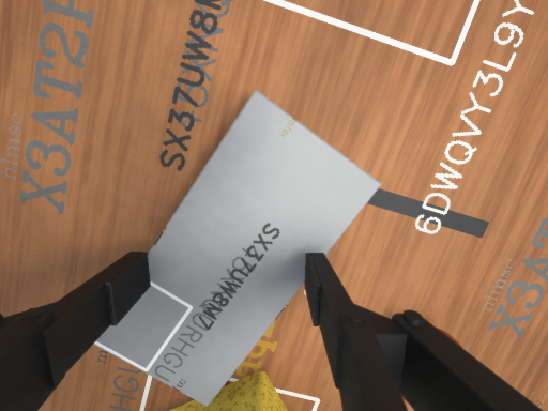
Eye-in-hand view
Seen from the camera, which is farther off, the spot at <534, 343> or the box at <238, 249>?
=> spot at <534, 343>
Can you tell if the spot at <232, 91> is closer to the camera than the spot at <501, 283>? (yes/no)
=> yes
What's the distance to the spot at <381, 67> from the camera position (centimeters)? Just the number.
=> 13.0
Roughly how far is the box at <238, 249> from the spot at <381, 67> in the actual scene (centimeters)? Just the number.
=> 10.8
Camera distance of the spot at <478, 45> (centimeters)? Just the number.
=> 12.8
